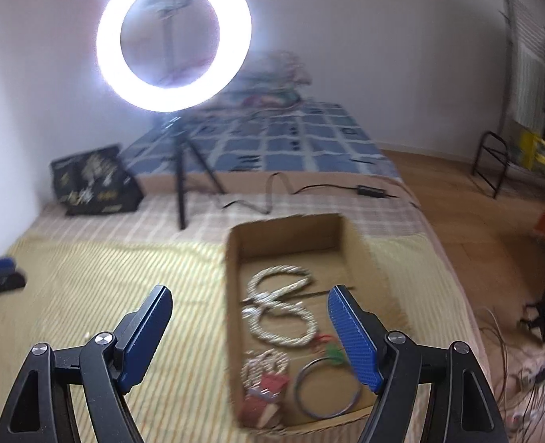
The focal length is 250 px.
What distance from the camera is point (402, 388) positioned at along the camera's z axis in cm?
5.1

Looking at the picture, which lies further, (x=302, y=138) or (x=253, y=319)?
(x=302, y=138)

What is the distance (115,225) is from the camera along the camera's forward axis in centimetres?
43.5

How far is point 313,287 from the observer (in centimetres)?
31.6

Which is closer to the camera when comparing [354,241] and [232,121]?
[354,241]

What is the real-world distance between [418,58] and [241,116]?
125.3cm

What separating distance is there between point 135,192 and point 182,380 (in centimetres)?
40.6

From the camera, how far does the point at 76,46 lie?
46.5 centimetres

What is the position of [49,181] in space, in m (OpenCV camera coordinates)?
(-0.656, -0.123, 0.499)

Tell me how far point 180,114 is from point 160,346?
366 mm

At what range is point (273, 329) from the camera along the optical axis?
0.272 meters

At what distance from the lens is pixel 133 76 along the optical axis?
31.3 centimetres

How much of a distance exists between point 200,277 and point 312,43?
1465mm

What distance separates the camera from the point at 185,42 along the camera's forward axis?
281 millimetres

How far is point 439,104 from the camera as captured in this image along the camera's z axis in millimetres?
1307

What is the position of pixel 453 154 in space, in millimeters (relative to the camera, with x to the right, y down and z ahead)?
(1453, -527, 1515)

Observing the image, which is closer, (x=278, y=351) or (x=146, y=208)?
(x=278, y=351)
